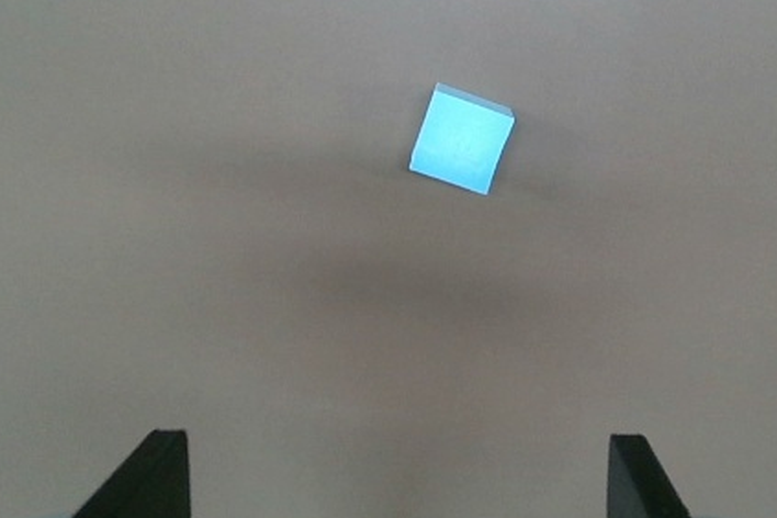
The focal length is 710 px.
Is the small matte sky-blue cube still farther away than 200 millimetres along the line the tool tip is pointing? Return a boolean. true
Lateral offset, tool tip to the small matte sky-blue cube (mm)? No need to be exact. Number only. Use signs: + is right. +25
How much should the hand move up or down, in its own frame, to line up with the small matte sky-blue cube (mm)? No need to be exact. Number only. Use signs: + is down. -69
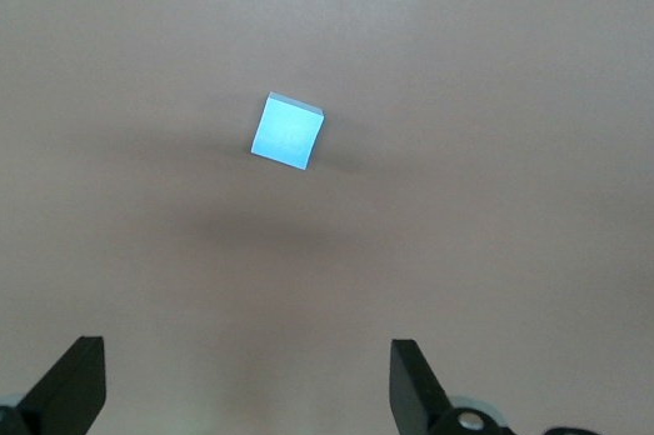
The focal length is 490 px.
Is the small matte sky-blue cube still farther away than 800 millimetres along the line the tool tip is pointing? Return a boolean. false
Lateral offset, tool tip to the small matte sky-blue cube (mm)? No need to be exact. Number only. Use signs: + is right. +19
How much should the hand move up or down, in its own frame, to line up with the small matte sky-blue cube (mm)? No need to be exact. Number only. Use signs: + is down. -71
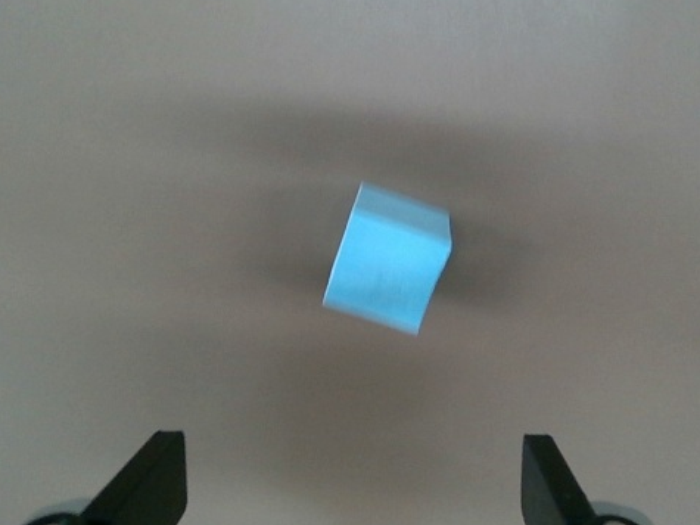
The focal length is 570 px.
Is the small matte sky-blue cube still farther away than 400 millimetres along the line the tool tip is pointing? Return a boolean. false
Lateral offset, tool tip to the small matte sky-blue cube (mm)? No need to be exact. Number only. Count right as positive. +12
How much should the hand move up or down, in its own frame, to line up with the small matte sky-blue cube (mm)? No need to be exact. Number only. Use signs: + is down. -38
